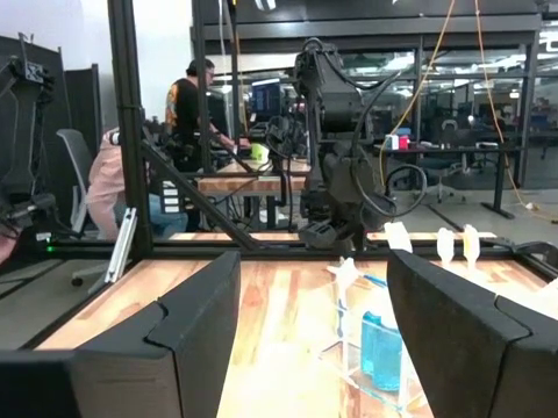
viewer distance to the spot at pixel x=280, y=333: 19.2 inches
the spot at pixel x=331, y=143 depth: 20.5 inches
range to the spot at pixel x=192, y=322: 2.6 inches
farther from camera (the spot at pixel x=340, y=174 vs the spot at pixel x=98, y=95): the spot at pixel x=98, y=95
